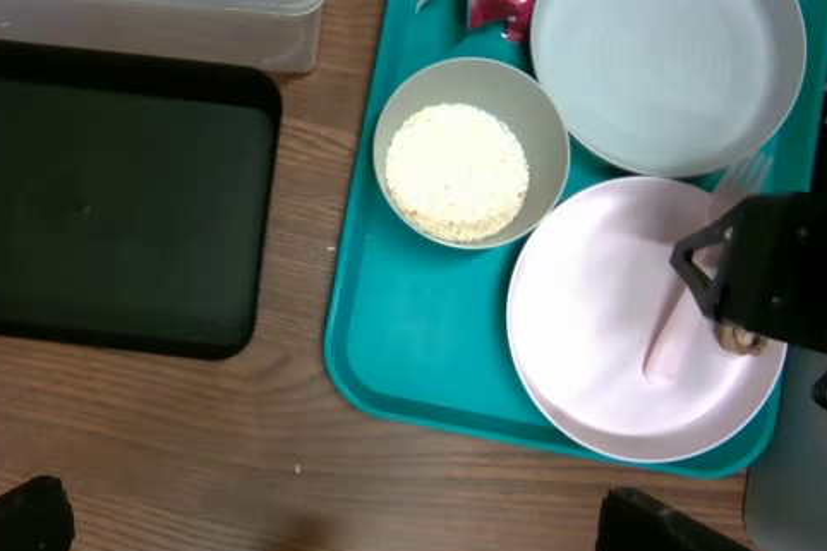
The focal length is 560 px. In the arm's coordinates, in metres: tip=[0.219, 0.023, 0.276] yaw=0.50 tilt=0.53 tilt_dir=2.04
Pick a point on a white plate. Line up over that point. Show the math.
White plate: pixel (596, 284)
Where the gripper would land: (325, 389)
Error right in the picture ≈ 0.184 m
Error up in the picture ≈ 0.075 m
Picture right, in the arm's axes = (cos(yaw), sin(yaw)) = (cos(0.50), sin(0.50)) = (0.878, 0.479)
Picture up, in the arm's axes = (-sin(yaw), cos(yaw)) = (-0.479, 0.878)
Move = error right · picture right + error up · picture up = 0.184 · (0.878, 0.479) + 0.075 · (-0.479, 0.878) = (0.126, 0.154) m
New position = tip + move = (0.219, 0.023) + (0.126, 0.154) = (0.345, 0.177) m
Distance to move = √(0.126² + 0.154²) = 0.199 m
Lined up before moving (within 0.02 m)? 0.199 ≥ 0.02, so no
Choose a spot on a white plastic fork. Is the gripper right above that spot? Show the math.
White plastic fork: pixel (743, 177)
Where the gripper would land: (325, 389)
Error right in the picture ≈ 0.284 m
Error up in the picture ≈ 0.149 m
Picture right, in the arm's axes = (cos(yaw), sin(yaw)) = (cos(0.50), sin(0.50)) = (0.878, 0.479)
Picture up, in the arm's axes = (-sin(yaw), cos(yaw)) = (-0.479, 0.878)
Move = error right · picture right + error up · picture up = 0.284 · (0.878, 0.479) + 0.149 · (-0.479, 0.878) = (0.178, 0.267) m
New position = tip + move = (0.219, 0.023) + (0.178, 0.267) = (0.397, 0.290) m
Distance to move = √(0.178² + 0.267²) = 0.321 m
Lined up (within 0.02 m)? 0.321 ≥ 0.02, so no
